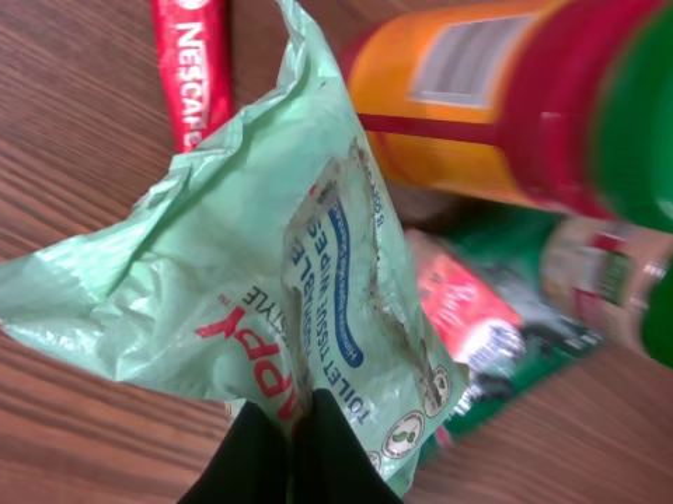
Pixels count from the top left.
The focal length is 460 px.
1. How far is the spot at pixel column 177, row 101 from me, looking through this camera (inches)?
7.0 in
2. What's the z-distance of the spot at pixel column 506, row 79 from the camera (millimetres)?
126 mm
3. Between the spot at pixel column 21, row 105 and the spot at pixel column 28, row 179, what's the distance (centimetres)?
3.0 cm
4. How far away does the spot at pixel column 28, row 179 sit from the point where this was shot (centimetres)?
17.8 cm
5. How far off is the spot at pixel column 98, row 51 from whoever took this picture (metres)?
0.172 m
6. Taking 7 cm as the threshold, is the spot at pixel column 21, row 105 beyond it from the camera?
Yes
